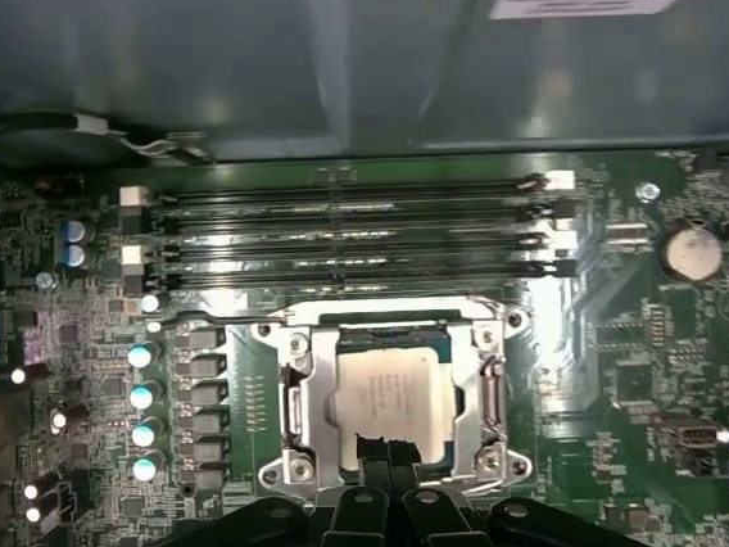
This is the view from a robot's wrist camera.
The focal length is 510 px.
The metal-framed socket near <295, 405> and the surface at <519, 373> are 8.5 centimeters apart.
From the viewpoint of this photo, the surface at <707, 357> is 19.7 centimeters away.
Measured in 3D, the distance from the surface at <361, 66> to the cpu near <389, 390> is 11.6 centimeters.
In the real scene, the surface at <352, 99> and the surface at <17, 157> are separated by 11.6 centimeters, point to point.
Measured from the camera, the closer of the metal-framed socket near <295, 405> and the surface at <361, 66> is the surface at <361, 66>.
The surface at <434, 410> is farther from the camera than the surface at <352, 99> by 5.4 centimeters.
